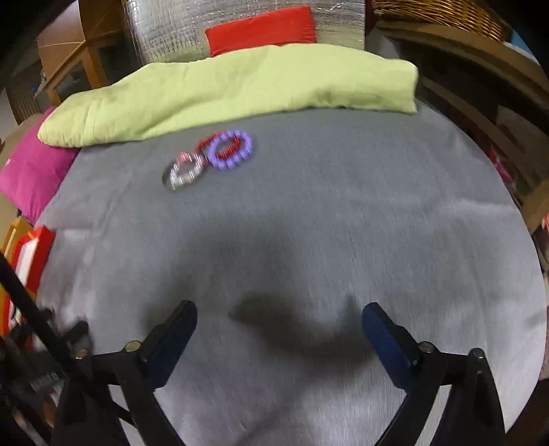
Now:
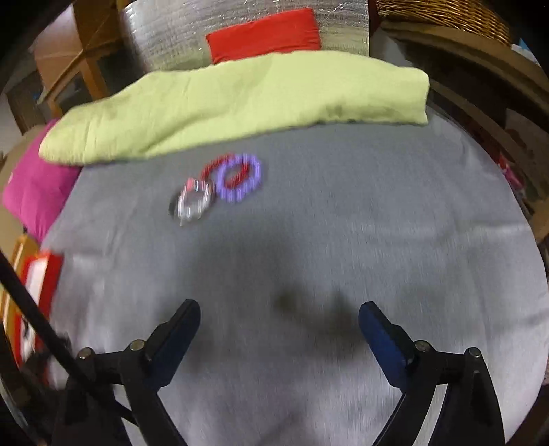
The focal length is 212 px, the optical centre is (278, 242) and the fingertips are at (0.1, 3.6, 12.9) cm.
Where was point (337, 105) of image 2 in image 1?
[326, 91]
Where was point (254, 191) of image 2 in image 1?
[244, 160]
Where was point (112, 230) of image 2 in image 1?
[105, 203]
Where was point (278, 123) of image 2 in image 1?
[271, 107]
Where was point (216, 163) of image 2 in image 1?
[209, 139]
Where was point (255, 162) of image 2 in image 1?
[246, 137]
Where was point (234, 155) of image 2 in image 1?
[227, 132]
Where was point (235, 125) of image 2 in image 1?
[229, 108]
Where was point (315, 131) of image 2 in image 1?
[305, 115]
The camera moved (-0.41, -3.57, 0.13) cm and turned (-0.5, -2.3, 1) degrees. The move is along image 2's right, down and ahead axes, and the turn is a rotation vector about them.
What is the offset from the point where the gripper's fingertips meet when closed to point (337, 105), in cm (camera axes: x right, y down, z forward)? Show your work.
Same point in image 1: (326, 91)
Lens distortion: too large to triangulate
Depth ≈ 23.9 cm
Right of the camera ≈ 8.2 cm
Down from the camera ≈ -18.9 cm
From the fingertips = (right, down, depth) - fingertips = (8.2, -18.9, 23.9) - (0.1, 3.6, 12.9) = (8.1, -22.5, 11.0) cm
If I closed now, would that point be between the fingertips? no
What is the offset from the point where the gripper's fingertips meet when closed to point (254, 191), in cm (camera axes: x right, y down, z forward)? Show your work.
Same point in image 1: (244, 160)
Lens distortion: too large to triangulate
Depth ≈ 22.4 cm
Right of the camera = (x - centre x) * depth / focal length = (254 - 278) * 22.4 / 212 = -2.5 cm
Down from the camera = (y - centre y) * depth / focal length = (191 - 242) * 22.4 / 212 = -5.4 cm
From the fingertips = (right, down, depth) - fingertips = (-2.5, -5.4, 22.4) - (0.1, 3.6, 12.9) = (-2.6, -9.0, 9.5) cm
If I closed now, would that point be between the fingertips? no
